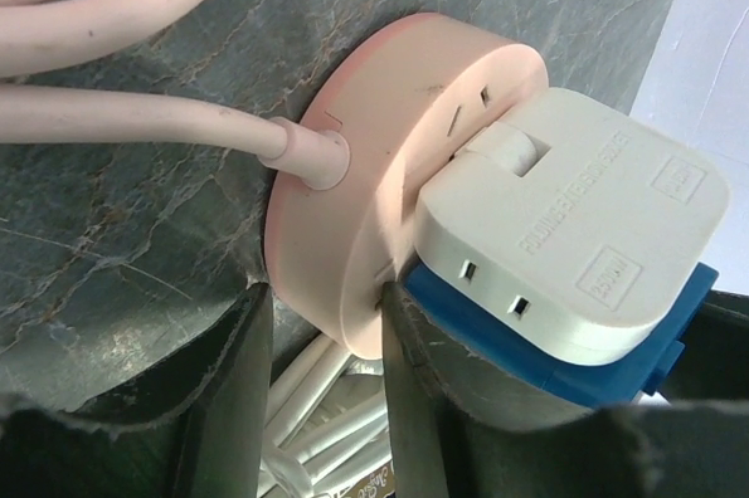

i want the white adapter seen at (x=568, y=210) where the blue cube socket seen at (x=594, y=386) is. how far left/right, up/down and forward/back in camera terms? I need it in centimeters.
0.5 cm right; 4.0 cm down; 0.3 cm back

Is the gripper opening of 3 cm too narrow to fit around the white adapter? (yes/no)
Yes

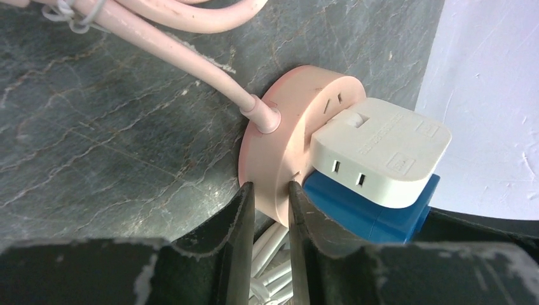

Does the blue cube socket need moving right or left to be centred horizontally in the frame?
Left

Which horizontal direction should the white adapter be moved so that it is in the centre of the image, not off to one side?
Left

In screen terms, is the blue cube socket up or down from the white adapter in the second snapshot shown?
Down

